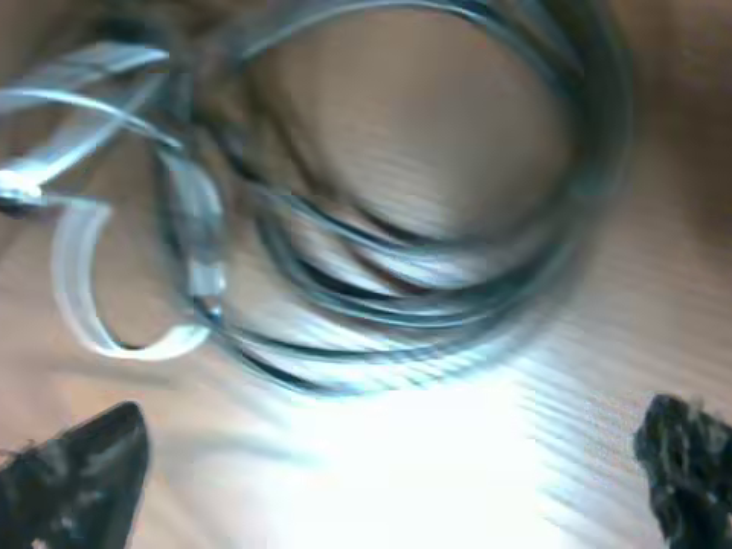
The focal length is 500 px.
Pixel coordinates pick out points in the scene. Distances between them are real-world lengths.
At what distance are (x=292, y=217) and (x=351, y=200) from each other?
25 millimetres

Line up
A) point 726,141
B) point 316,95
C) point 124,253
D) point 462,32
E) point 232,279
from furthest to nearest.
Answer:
point 124,253 → point 232,279 → point 316,95 → point 462,32 → point 726,141

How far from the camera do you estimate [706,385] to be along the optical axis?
139mm

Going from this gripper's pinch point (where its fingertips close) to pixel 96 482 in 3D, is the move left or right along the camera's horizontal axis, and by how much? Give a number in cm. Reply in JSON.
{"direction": "left", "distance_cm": 4.6}

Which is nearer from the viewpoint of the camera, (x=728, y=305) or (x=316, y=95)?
(x=728, y=305)

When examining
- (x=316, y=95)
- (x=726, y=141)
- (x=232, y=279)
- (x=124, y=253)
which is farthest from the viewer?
(x=124, y=253)

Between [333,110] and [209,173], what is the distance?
0.057 meters

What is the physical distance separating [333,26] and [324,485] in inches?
6.69

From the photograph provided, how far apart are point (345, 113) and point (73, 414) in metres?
0.202

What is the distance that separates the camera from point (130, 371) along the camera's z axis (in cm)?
22.9

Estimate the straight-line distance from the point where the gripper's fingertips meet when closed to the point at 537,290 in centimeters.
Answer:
8.2

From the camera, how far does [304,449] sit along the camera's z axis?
19.8cm

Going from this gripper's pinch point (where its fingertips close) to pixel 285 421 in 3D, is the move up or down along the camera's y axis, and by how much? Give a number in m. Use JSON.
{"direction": "down", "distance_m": 0.024}

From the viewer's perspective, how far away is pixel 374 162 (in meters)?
0.167

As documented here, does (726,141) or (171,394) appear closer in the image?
(726,141)

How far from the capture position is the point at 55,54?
21.5 cm

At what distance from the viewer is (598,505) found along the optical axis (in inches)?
6.15

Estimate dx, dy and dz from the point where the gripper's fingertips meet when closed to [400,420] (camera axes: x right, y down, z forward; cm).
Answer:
(0.9, 1.8, 8.4)

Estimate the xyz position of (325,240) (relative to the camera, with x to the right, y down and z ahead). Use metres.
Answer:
(-0.014, -0.012, 0.179)

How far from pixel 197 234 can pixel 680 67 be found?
173 mm

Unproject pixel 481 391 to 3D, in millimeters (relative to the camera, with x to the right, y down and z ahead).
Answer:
(39, 39, 165)

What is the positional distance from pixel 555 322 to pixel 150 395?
177 millimetres

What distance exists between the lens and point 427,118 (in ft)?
0.516

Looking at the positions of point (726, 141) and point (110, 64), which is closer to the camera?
point (726, 141)

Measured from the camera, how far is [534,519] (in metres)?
0.165

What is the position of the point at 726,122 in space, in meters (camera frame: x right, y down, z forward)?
(0.096, -0.040, 0.127)

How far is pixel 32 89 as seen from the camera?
0.222m
